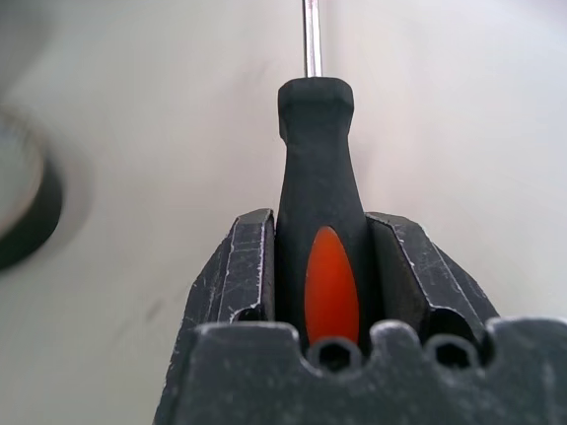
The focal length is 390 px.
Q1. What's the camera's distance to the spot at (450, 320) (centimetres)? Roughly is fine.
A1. 6

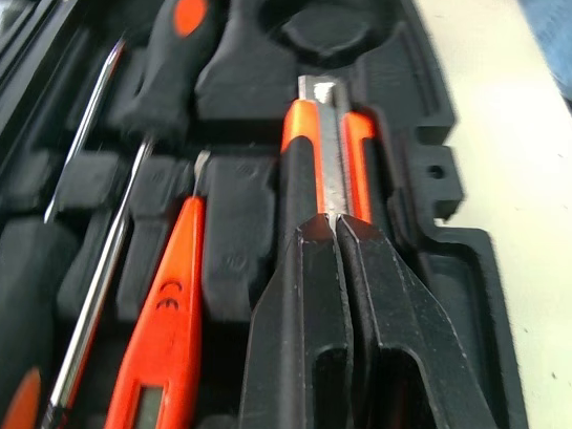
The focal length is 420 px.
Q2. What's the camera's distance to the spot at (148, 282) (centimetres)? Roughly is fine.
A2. 11

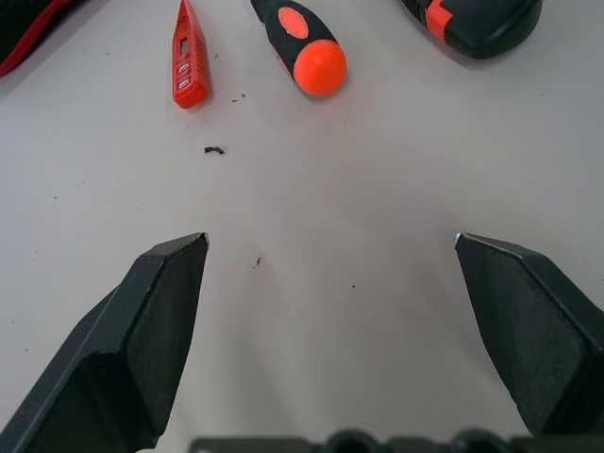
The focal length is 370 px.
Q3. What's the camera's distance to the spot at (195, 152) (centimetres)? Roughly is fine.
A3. 19

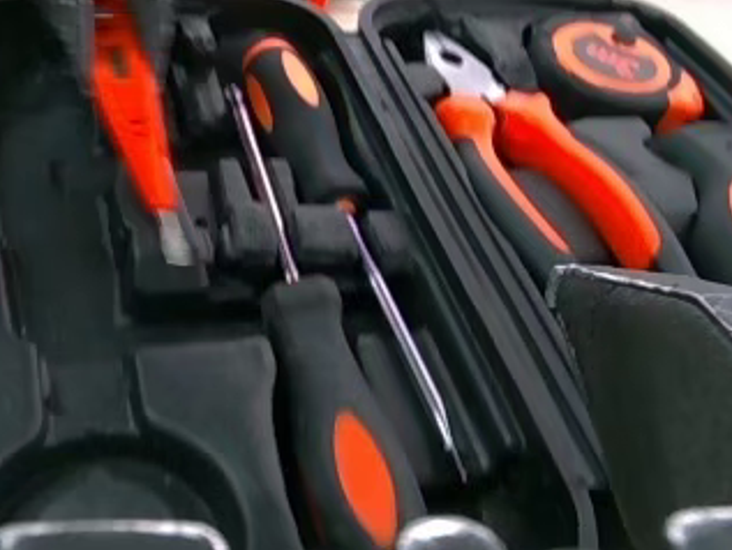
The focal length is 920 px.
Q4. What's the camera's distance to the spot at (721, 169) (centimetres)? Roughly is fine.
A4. 31

